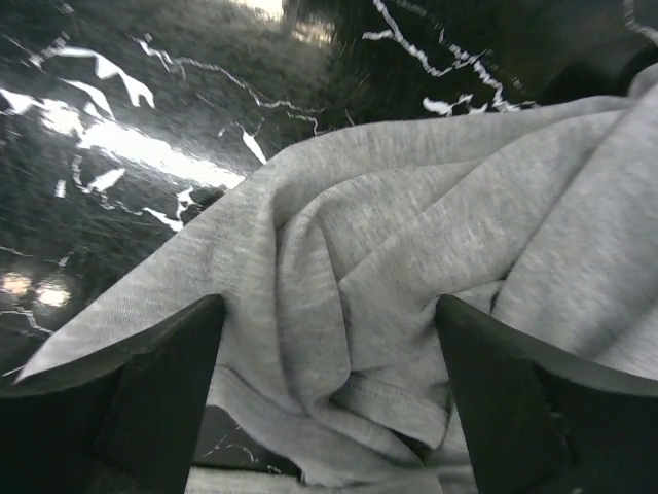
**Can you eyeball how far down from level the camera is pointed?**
76°

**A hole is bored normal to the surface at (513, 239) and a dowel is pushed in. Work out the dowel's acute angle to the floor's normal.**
10°

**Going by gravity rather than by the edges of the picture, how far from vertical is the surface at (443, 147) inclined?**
62°

